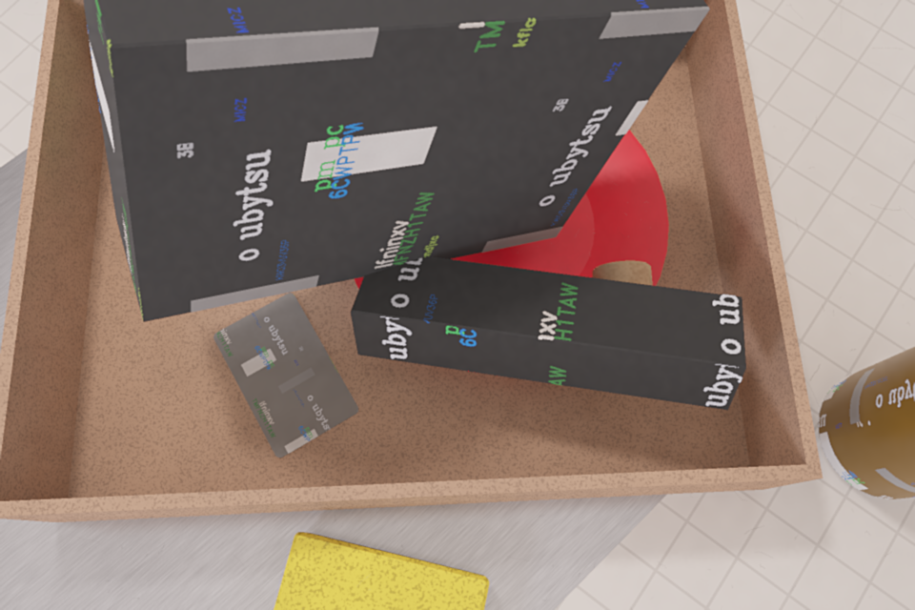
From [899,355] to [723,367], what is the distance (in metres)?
0.11

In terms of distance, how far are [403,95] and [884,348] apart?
347 millimetres

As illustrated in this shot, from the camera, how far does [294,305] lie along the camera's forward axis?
471mm

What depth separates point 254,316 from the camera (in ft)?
1.54

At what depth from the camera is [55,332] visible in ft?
1.42

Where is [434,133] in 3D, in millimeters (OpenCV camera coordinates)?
(-9, -70, 317)

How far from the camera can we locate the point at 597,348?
36.8 cm

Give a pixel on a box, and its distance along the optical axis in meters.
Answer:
(555, 329), 0.374 meters

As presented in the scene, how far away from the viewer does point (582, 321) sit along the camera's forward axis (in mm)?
377

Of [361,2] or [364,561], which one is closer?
[361,2]

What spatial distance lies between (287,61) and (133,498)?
22.8cm

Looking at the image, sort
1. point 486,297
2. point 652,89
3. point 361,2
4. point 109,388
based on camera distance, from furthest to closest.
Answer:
point 109,388
point 486,297
point 652,89
point 361,2

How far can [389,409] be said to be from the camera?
0.45 meters

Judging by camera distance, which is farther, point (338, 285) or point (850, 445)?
point (338, 285)

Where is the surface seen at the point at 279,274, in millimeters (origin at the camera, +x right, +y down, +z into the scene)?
(-84, -15, 366)

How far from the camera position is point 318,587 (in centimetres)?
40.2

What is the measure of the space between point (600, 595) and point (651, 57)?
0.923 feet

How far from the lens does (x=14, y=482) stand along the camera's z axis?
38.5cm
